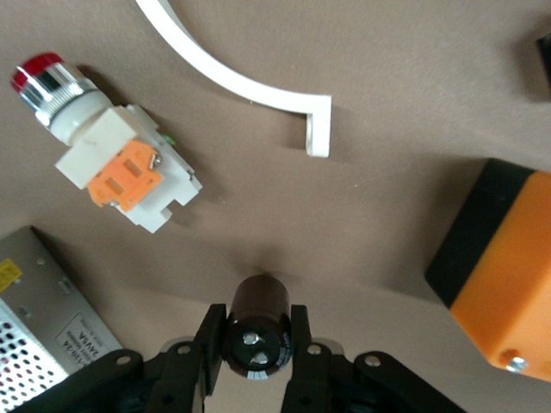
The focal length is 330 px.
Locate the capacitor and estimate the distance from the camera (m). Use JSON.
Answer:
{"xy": [256, 330], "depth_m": 0.136}

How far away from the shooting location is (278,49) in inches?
5.87

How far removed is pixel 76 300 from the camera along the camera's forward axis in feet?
0.610

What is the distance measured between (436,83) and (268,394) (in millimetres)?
209

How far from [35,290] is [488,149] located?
23.6 cm

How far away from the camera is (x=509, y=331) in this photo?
0.125 m

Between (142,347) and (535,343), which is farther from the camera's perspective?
(142,347)

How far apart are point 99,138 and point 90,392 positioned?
0.092 meters

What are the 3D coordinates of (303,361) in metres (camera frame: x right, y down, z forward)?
(0.008, 0.051, 0.111)

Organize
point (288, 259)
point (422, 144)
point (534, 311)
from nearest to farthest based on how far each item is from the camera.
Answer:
point (534, 311), point (422, 144), point (288, 259)

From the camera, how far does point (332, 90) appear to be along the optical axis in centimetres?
15.5

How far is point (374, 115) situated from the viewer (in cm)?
15.9

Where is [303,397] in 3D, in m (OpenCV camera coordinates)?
(0.007, 0.049, 0.086)

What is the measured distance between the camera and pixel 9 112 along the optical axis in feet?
0.520

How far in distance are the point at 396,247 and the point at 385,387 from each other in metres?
0.098

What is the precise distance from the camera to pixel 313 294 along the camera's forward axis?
193 mm

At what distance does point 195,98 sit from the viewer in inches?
6.15

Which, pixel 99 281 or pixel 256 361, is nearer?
pixel 256 361
